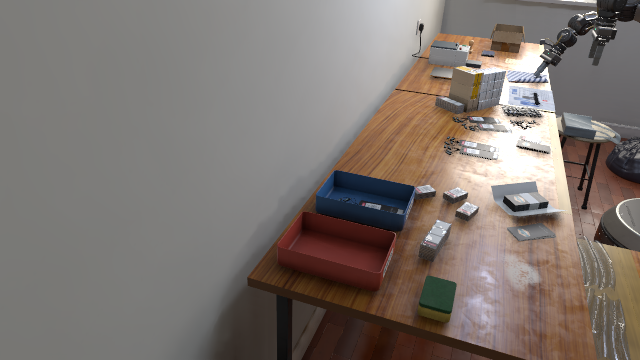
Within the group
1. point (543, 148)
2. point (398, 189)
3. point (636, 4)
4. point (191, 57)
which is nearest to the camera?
point (191, 57)

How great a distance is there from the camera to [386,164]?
153.3 cm

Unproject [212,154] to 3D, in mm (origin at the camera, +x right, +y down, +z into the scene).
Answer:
(-203, -48, 888)

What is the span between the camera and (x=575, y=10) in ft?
11.444

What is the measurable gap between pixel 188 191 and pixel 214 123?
0.135 m

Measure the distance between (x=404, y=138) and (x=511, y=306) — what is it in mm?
852

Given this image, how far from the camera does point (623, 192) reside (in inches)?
116.81

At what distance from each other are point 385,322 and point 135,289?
0.482m

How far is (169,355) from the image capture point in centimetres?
89.0

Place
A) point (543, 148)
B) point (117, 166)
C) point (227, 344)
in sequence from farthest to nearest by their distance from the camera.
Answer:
point (543, 148) → point (227, 344) → point (117, 166)

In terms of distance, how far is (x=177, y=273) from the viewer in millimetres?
857

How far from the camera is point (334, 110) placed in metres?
1.560

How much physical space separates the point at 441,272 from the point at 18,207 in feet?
2.756

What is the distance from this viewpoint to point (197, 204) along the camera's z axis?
2.867 feet

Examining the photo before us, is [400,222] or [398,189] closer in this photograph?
[400,222]

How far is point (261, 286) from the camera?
3.379 ft

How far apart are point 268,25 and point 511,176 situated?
0.926m

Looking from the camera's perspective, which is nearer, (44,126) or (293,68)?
(44,126)

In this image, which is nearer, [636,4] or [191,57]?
[191,57]

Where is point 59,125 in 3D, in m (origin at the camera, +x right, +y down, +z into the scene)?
(-0.305, -0.064, 0.551)

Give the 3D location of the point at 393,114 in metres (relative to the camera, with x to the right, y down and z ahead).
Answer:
(0.301, -0.268, 1.930)

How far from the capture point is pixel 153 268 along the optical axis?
78.5cm

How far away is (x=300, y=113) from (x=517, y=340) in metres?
0.749
